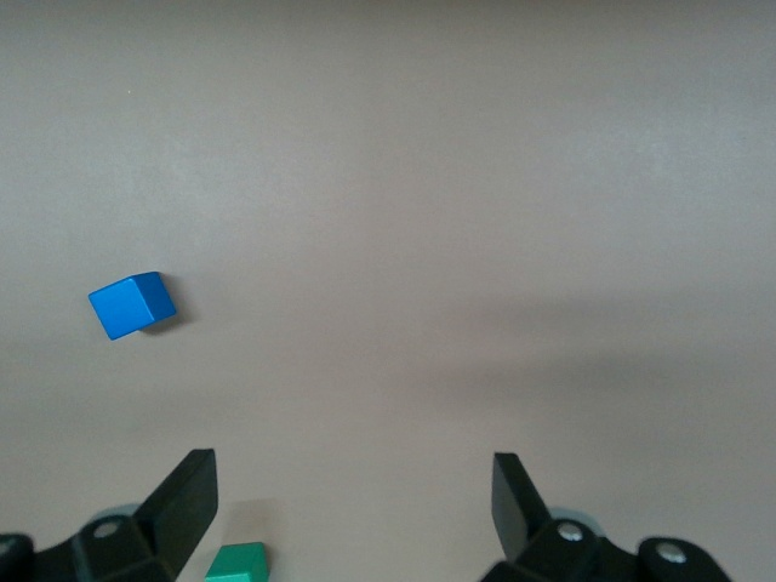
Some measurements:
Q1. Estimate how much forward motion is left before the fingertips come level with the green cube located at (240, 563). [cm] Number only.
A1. 31.5

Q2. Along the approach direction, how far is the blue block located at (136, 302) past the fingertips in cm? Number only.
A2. 28.6

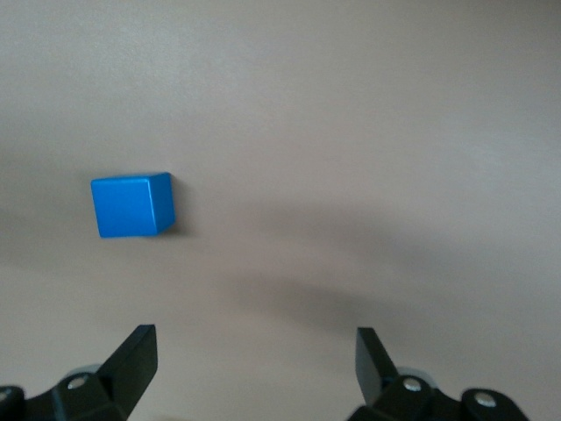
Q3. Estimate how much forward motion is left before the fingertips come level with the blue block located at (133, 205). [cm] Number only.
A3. 11.3

